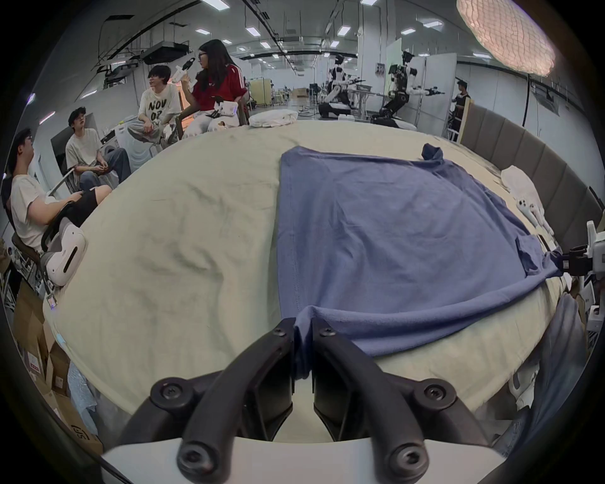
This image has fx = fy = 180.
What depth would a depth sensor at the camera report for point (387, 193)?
30.1 centimetres
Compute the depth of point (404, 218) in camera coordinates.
25.5 centimetres
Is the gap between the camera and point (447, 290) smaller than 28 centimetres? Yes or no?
yes
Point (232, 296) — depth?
17.3 centimetres
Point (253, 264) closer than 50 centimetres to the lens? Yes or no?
yes
